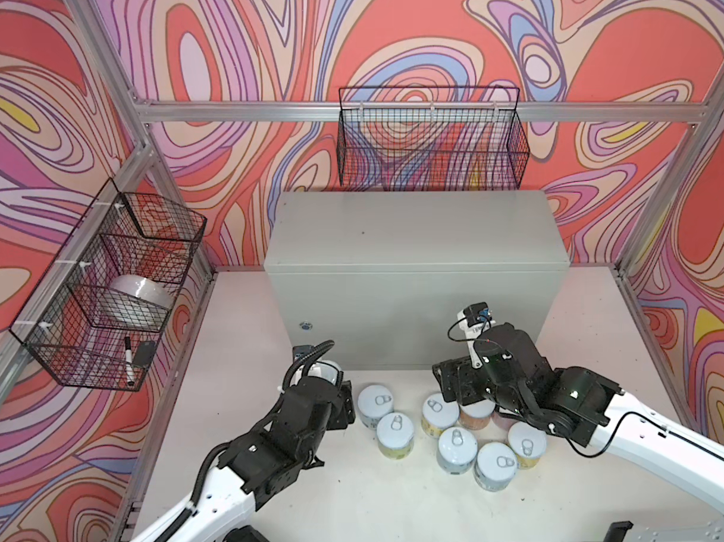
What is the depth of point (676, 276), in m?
1.064
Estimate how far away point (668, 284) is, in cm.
108.9
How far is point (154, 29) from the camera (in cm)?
80.9
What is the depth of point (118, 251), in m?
0.772
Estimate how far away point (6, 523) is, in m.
0.618
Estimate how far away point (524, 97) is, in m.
0.939
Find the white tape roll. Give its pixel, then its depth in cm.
(137, 299), 71.3 cm
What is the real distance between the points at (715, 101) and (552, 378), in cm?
77.1
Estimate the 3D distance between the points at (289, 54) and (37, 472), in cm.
85.3
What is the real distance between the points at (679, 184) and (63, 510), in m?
1.430
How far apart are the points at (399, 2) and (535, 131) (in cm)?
39.7
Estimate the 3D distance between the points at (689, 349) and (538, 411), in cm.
70.7
